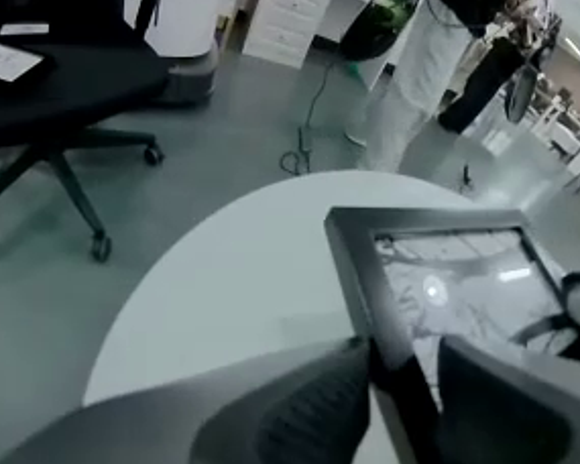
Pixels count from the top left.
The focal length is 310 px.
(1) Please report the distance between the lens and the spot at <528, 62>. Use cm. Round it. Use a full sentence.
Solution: The camera sees the spot at <528, 62> at a depth of 149 cm.
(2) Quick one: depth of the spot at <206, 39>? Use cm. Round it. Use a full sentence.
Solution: The z-distance from the camera to the spot at <206, 39> is 115 cm.
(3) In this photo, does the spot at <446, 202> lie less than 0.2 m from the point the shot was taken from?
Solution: Nope.
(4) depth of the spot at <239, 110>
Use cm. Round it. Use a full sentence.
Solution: The range from the camera to the spot at <239, 110> is 148 cm.
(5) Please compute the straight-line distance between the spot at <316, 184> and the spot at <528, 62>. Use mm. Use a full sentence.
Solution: Between the spot at <316, 184> and the spot at <528, 62>, the distance is 2291 mm.
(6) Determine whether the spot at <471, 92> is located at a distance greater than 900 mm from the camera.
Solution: Yep.
